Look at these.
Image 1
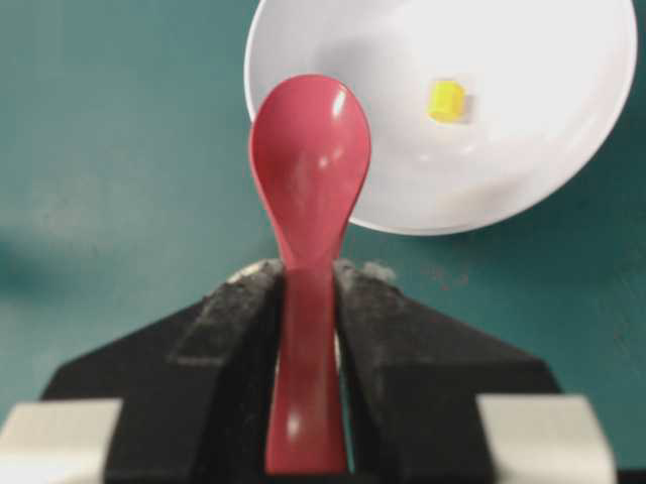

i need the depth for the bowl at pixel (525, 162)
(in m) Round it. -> about 0.28 m
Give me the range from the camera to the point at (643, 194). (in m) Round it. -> about 0.29 m
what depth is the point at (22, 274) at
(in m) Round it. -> about 0.36 m
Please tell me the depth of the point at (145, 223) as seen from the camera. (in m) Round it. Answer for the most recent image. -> about 0.35 m
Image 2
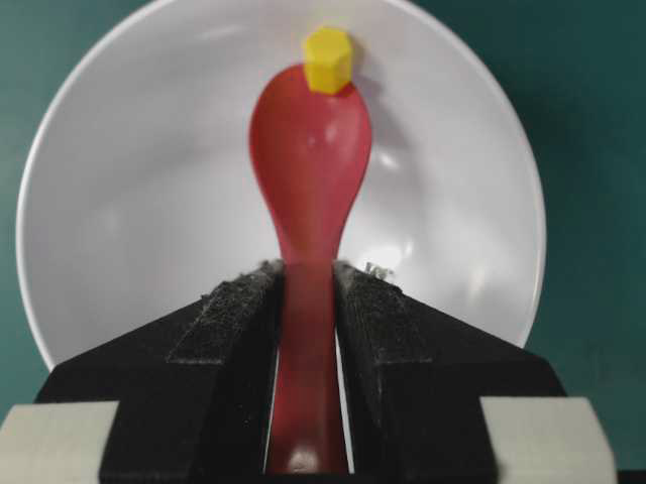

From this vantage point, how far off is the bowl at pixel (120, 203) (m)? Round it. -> about 0.22 m
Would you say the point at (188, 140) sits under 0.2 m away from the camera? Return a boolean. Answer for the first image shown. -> false
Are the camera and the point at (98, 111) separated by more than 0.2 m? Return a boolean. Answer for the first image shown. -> true
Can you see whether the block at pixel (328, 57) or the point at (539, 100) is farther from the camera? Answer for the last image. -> the point at (539, 100)
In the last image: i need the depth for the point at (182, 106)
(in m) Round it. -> about 0.21 m
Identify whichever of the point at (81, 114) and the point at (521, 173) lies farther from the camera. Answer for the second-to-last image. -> the point at (81, 114)
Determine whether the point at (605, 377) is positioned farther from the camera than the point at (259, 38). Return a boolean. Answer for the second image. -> true
